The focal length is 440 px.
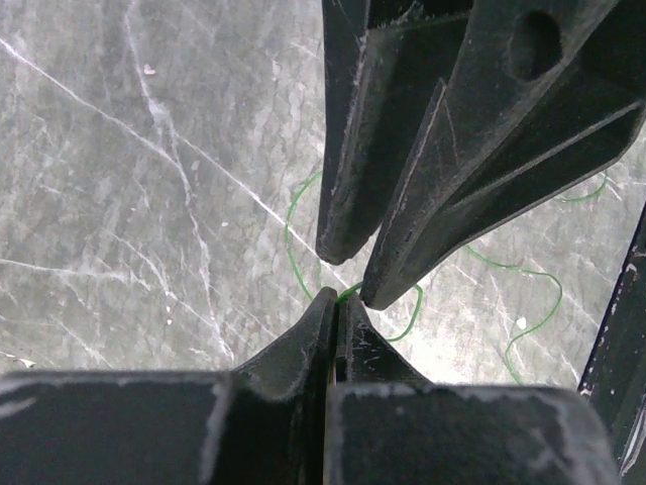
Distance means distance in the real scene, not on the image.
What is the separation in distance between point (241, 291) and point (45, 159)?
0.629 ft

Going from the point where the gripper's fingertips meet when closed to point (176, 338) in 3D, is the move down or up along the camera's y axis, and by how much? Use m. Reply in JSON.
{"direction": "down", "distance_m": 0.062}

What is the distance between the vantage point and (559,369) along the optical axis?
37.8 centimetres

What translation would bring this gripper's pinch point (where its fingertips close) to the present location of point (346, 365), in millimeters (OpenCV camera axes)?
(-2, 5, -65)

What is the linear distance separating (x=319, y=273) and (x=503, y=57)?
316 mm

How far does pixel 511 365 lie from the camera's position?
1.238 ft

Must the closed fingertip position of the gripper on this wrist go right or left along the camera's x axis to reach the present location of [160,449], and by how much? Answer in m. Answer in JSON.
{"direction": "left", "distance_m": 0.018}

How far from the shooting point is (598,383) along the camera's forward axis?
37.7 centimetres

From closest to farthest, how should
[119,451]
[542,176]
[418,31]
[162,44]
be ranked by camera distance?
[119,451], [418,31], [542,176], [162,44]

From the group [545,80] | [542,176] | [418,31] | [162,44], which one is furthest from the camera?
[162,44]

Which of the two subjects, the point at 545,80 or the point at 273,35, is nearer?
the point at 545,80

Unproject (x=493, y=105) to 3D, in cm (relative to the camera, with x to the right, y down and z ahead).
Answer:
(2.9, -2.3, 7.1)

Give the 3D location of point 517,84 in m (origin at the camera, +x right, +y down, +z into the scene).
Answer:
(0.030, -0.025, 0.066)

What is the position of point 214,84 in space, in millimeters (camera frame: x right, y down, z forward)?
(-90, -132, 374)

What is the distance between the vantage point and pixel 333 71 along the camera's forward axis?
9.9cm

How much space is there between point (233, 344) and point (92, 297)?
0.122 meters

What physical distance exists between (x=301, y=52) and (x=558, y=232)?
0.910 ft

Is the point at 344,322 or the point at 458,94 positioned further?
the point at 344,322

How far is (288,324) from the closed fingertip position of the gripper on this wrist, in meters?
0.235

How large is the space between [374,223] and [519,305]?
303 millimetres

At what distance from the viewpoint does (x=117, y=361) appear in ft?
1.229

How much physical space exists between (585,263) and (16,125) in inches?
19.71

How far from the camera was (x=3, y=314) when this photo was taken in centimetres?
37.4

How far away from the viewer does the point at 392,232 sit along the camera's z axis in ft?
0.334

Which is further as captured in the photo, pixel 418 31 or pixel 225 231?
pixel 225 231

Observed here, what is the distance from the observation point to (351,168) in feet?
0.345

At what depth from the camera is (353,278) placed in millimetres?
376
